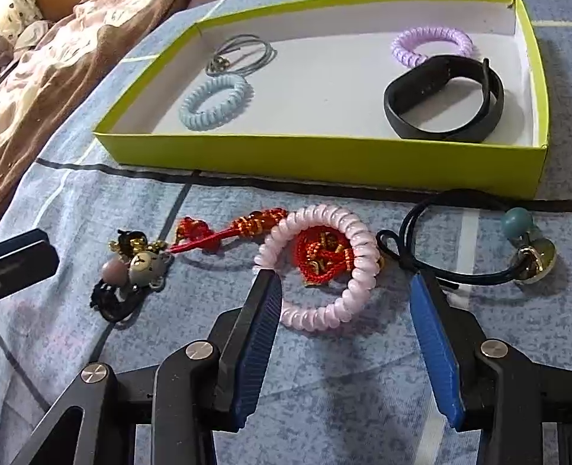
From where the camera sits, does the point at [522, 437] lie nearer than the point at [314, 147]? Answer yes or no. Yes
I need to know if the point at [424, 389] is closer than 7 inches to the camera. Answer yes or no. Yes
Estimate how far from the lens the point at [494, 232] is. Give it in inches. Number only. 5.1
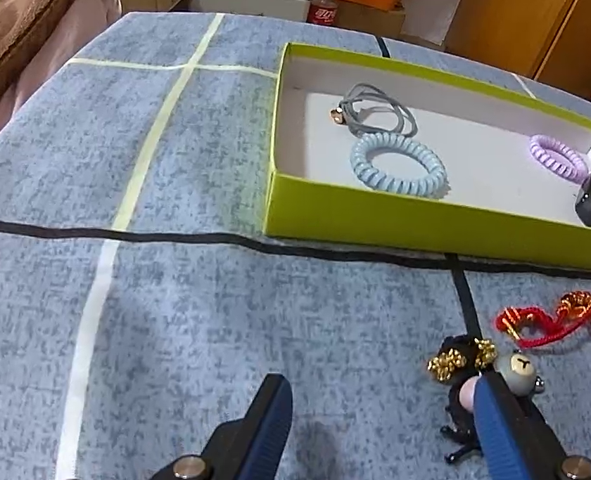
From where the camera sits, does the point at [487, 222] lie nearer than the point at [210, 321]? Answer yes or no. No
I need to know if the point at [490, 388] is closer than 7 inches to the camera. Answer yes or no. Yes
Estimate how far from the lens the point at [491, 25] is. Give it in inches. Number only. 48.1
